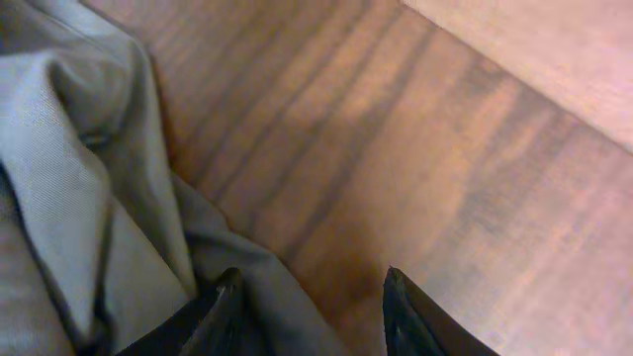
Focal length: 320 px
**Does the surface at (452, 117) fall at a range of less than 50 millimeters from the camera? Answer yes or no.**
No.

**Does the surface at (333, 319) fall at a range of less than 200 millimeters from the camera? Answer yes or no.**
Yes.

**Does the surface at (209, 135) fall at a range of less than 200 millimeters from the camera? Answer yes or no.**
Yes.

**Does the taupe garment at (69, 178) fall at a range of less than 140 millimeters from the camera? Answer yes or no.**
Yes.

**Does the surface at (519, 58) fall at a range of less than 46 millimeters from the camera? Answer yes or no.**
No.

**Does the surface at (420, 31) fall at a range of less than 150 millimeters from the camera? Answer yes or no.**
Yes.

